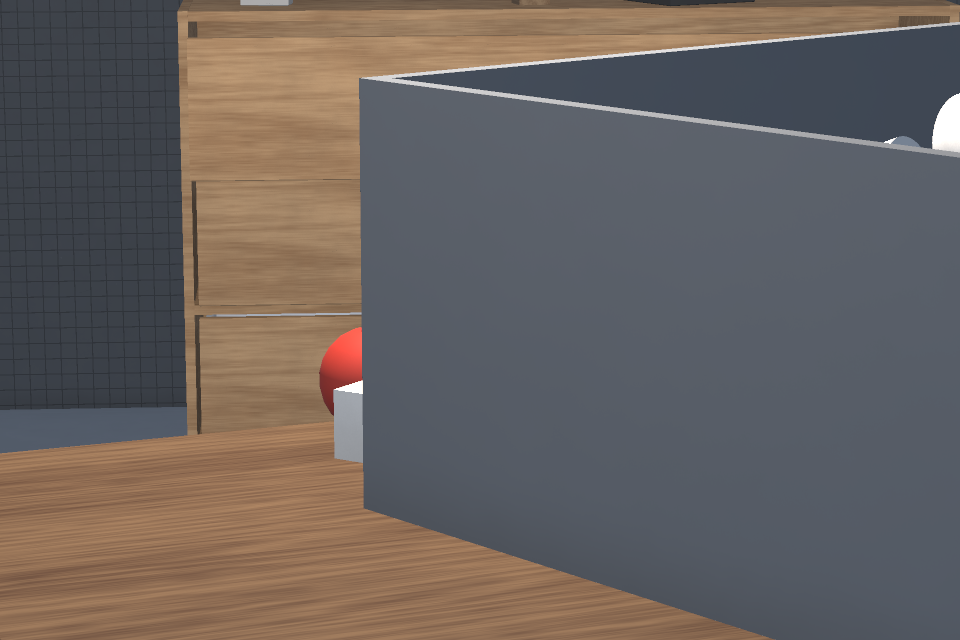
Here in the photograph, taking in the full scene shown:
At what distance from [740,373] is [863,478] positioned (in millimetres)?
78

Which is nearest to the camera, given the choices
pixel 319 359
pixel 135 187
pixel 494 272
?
pixel 494 272

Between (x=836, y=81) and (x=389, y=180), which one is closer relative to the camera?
(x=389, y=180)

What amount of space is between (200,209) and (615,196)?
1.750 metres

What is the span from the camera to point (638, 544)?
1250 millimetres

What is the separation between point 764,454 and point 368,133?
0.963 feet

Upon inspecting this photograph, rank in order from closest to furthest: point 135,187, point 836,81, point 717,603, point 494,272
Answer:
point 717,603 < point 494,272 < point 836,81 < point 135,187

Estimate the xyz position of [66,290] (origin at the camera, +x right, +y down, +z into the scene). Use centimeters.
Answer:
(-68.9, -4.9, 458.8)

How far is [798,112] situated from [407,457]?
0.340 m

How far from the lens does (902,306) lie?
43.74 inches

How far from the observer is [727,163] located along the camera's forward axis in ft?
3.856

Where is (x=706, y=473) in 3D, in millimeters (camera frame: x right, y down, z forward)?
(100, 67, 1210)

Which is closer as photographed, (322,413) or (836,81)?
(836,81)

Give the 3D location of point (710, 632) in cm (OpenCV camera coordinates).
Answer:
(10.1, 13.6, 120.1)

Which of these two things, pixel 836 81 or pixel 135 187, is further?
pixel 135 187

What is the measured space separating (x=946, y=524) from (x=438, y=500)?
0.324 m

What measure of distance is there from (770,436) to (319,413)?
1843 millimetres

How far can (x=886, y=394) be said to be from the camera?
1.124 meters

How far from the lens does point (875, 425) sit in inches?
44.51

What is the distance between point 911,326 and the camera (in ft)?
3.637

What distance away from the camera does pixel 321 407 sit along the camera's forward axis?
9.822 feet

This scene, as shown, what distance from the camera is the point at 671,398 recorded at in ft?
4.004

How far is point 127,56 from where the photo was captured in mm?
4518
